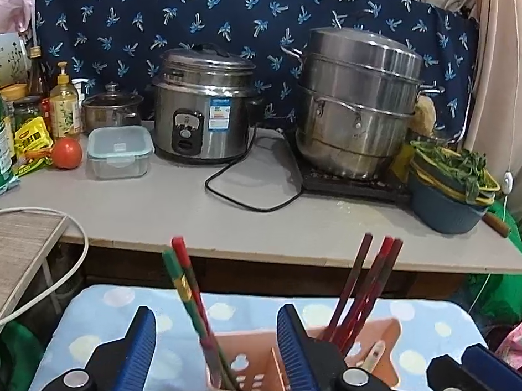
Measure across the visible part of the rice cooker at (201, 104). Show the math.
Real size: about 24.0 cm
Edges: (155, 104), (256, 105)
Size in pixels = sqrt((256 - 155)^2 + (105 - 104)^2) = 101 px
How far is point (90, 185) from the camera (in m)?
0.69
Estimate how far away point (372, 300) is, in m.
0.26
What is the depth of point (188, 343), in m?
0.43
